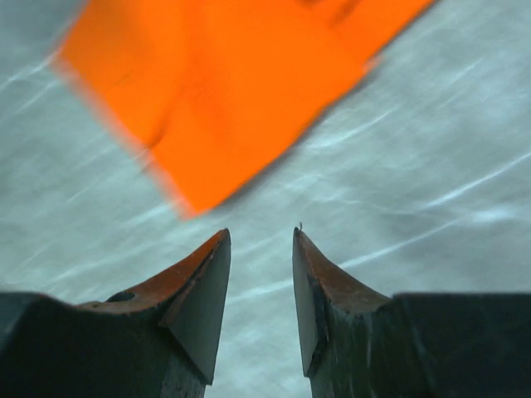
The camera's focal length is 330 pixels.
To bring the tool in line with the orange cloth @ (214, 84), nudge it left.
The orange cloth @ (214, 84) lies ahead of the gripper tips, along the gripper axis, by 0.153 m.
